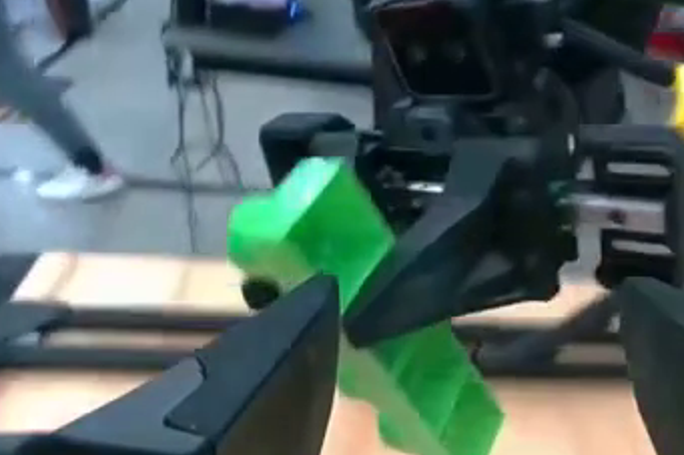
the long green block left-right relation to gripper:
Left
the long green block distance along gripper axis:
7.0 cm
